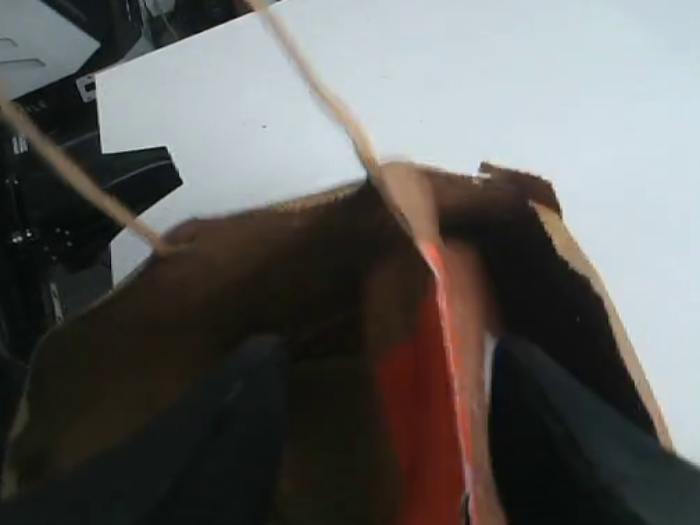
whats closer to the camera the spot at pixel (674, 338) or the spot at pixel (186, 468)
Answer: The spot at pixel (186, 468)
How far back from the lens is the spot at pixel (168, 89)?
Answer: 716 mm
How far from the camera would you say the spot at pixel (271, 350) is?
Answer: 113 mm
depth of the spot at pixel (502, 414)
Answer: 98 mm
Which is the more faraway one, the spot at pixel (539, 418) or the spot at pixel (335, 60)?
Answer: The spot at pixel (335, 60)
